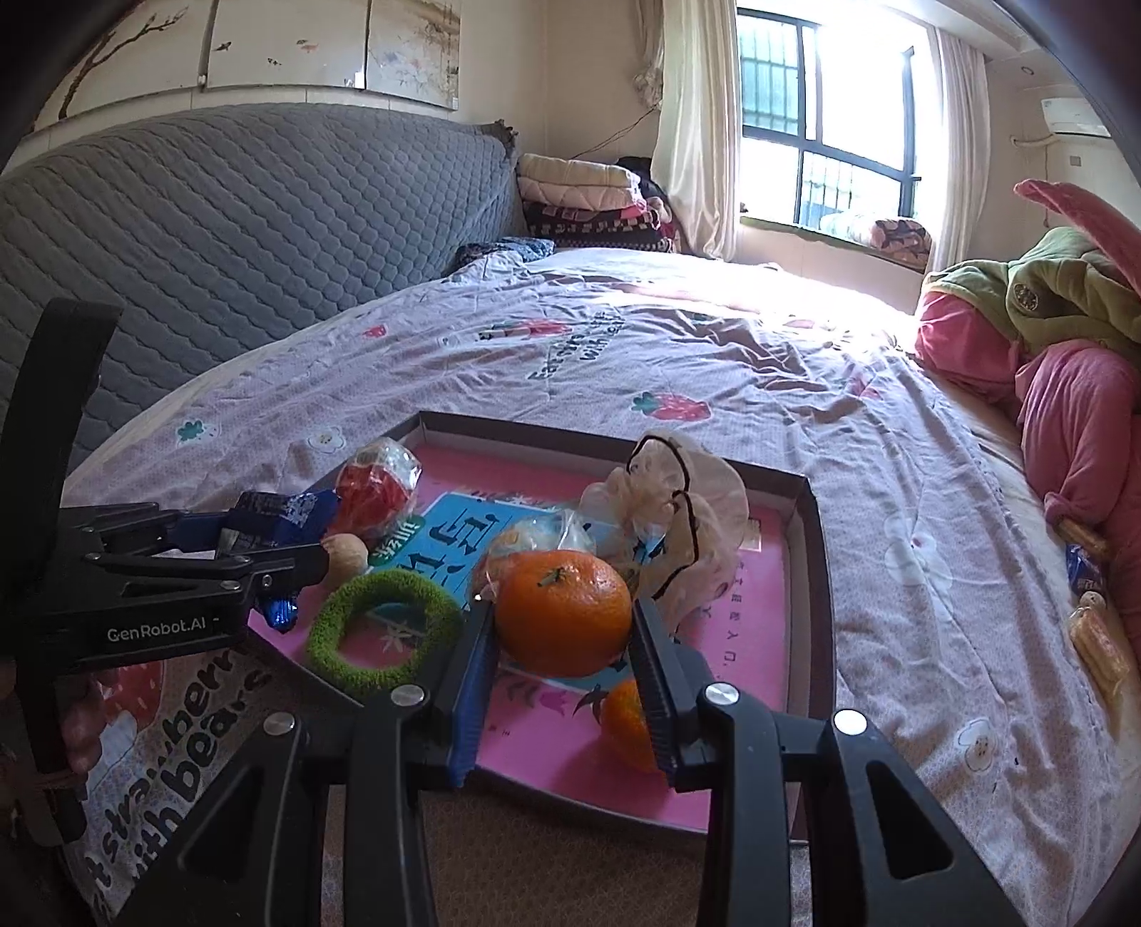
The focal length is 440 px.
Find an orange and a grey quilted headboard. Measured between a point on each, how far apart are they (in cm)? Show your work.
Orange: at (560, 603), depth ≈ 10.4 cm
Grey quilted headboard: at (223, 268), depth ≈ 52.6 cm
Difference across the image ≈ 76.2 cm
Depth difference = 52.6 − 10.4 = 42.2 cm
Distance = √(difference across the image² + depth difference²) = √(76.2² + 42.2²) = 87.1 cm
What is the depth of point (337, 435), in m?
0.350
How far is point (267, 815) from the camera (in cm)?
4.1
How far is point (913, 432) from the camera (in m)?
0.372
